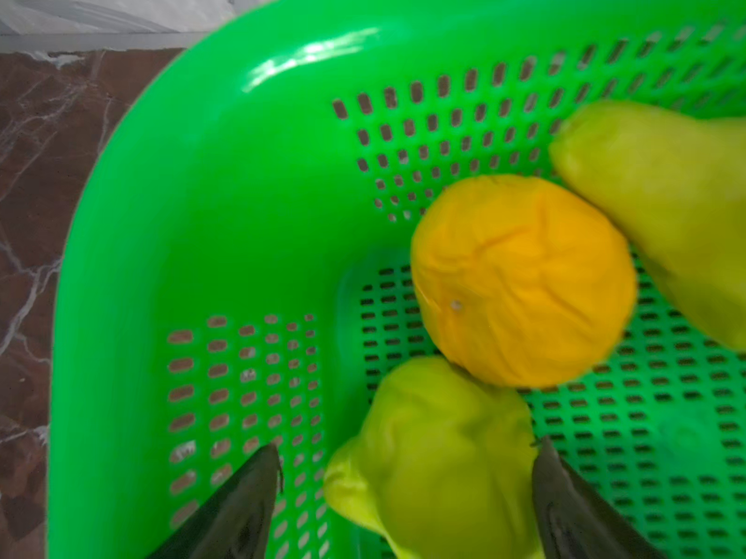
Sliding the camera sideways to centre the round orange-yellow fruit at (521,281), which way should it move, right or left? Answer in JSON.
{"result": "right"}
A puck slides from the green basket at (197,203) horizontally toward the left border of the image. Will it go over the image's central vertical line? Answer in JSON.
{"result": "no"}
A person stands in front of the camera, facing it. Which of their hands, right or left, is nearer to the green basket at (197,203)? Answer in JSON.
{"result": "right"}
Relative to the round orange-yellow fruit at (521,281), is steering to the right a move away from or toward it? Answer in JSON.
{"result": "toward"}
